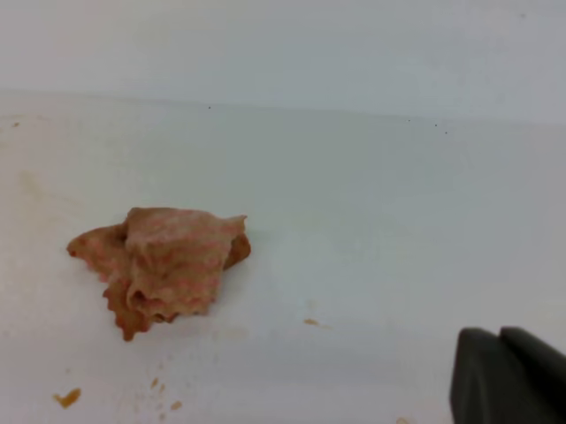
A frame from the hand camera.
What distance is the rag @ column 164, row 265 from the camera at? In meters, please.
~0.293 meters

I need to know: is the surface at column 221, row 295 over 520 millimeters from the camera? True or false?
false

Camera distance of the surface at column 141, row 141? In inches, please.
~16.9 inches

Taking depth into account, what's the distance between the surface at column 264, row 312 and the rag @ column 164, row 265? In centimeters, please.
~6.2 centimeters

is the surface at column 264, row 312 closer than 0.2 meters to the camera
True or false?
false

